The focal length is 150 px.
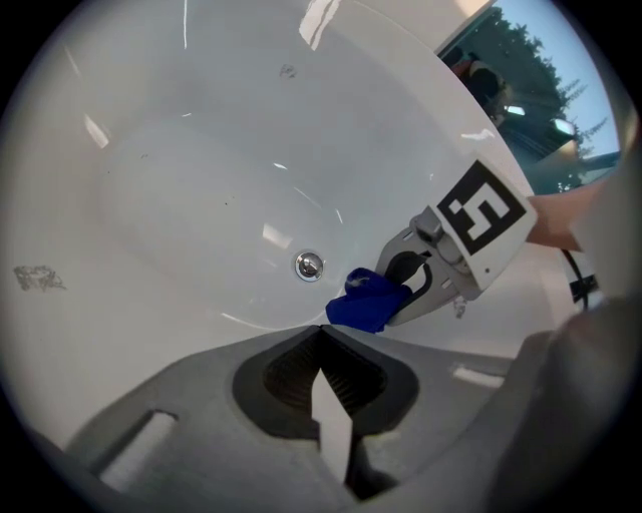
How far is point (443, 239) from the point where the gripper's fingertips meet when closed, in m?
0.125

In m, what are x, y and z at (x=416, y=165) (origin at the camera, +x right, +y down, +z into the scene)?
(0.188, -0.174, 0.243)

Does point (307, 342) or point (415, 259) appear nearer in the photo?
point (307, 342)

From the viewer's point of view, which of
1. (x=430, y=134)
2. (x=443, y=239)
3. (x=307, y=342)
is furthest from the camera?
(x=430, y=134)

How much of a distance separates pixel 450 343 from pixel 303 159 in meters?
0.453

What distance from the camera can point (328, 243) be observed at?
35.7 centimetres

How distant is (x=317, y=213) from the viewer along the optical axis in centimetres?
35.6

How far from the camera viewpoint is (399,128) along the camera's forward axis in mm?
219

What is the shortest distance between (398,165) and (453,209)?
21.9 cm

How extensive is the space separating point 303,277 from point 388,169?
29.2 centimetres

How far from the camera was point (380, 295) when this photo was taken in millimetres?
171

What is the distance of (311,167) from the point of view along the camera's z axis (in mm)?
320

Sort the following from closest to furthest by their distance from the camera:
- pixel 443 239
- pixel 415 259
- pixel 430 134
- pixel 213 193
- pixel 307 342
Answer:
1. pixel 307 342
2. pixel 443 239
3. pixel 415 259
4. pixel 430 134
5. pixel 213 193

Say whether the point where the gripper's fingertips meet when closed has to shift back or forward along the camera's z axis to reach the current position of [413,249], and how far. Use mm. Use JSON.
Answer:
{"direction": "forward", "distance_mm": 47}

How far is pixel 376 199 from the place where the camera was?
308 mm

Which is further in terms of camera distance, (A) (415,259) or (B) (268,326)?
(B) (268,326)

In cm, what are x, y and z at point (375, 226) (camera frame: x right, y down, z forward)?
(12.1, -6.0, 32.1)

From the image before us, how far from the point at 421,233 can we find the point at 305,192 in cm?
28.3

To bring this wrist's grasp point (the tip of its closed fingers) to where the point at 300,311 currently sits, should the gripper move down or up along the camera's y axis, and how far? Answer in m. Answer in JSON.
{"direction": "down", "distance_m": 0.071}

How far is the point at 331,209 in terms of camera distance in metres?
0.357

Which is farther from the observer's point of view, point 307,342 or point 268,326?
point 268,326

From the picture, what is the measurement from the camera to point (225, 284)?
0.272 meters

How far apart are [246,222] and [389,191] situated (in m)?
0.313

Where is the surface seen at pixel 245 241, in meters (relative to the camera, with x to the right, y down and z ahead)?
(-0.159, -0.025, 0.297)

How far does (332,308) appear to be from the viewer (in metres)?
0.191

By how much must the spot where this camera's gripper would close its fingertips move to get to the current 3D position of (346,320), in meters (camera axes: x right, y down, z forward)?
(0.024, 0.030, 0.070)
